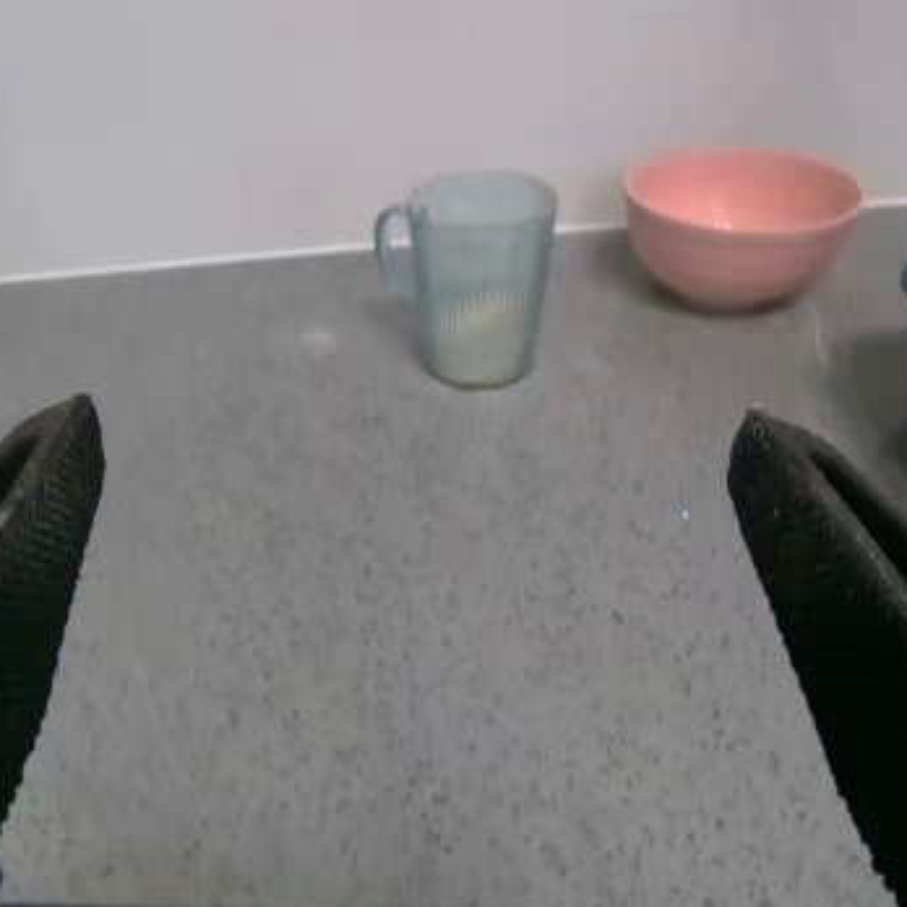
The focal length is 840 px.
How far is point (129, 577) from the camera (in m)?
0.415
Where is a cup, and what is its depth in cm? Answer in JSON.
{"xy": [470, 277], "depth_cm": 46.8}
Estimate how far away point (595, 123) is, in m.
0.633
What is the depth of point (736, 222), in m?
0.593
